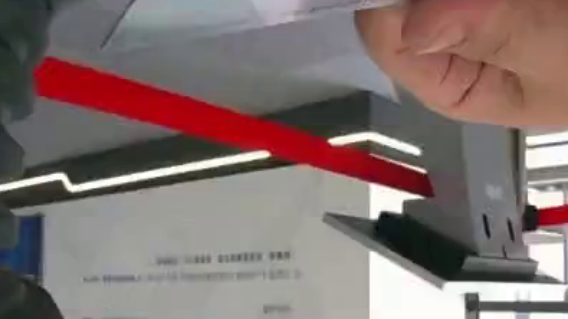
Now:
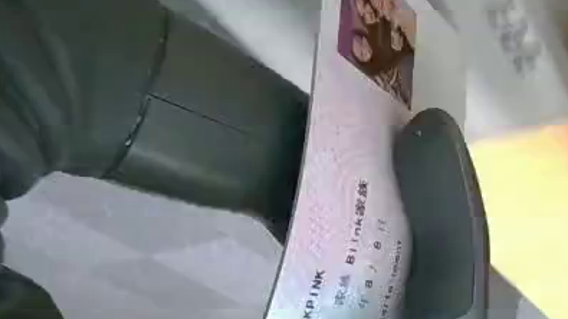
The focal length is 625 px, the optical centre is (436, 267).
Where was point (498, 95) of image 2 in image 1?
out of view
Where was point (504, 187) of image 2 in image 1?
out of view
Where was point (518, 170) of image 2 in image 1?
out of view
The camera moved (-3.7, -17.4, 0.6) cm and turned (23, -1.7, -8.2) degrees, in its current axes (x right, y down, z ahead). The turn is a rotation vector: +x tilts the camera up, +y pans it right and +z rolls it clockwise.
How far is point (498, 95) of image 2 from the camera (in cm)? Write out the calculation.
Match in image 1: out of view, so can't triangulate
Depth ≈ 17.3 cm
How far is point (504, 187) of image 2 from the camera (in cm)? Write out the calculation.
Match in image 1: out of view, so can't triangulate
Depth ≈ 26.7 cm
